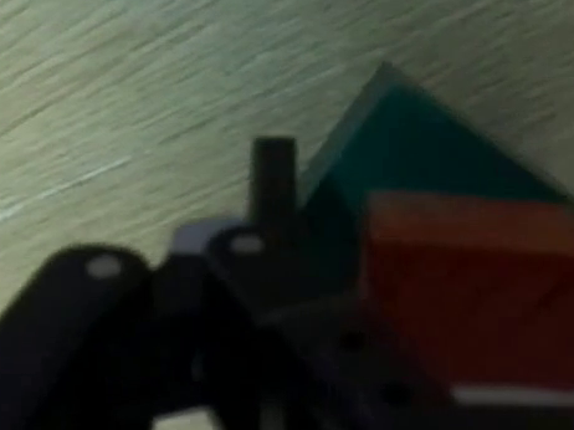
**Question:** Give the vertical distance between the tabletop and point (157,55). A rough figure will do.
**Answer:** 0 mm

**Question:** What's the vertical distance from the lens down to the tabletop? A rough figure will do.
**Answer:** 223 mm

